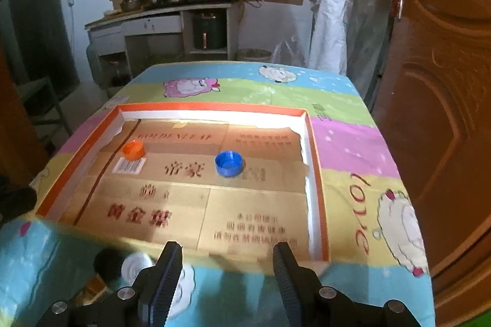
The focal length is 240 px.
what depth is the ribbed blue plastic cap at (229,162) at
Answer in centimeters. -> 26.7 centimeters
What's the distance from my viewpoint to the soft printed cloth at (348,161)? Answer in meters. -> 0.288 meters
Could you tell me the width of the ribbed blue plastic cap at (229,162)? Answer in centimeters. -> 3.3 centimeters
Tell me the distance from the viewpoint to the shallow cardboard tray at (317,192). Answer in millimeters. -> 226 millimeters
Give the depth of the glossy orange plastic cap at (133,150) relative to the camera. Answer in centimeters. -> 28.6 centimeters
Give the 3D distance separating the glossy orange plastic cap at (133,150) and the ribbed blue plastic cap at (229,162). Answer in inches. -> 5.0 inches
